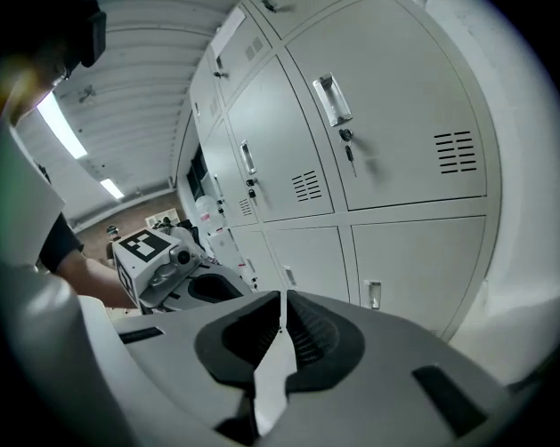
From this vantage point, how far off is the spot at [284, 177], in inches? Close to 13.6 in.
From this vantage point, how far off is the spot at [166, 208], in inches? Close to 161.5 in.
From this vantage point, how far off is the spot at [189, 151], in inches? Close to 102.1 in.
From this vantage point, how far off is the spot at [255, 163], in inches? Close to 15.6 in.
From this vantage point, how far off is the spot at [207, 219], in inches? Close to 69.3 in.
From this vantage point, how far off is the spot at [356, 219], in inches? Close to 10.2 in.
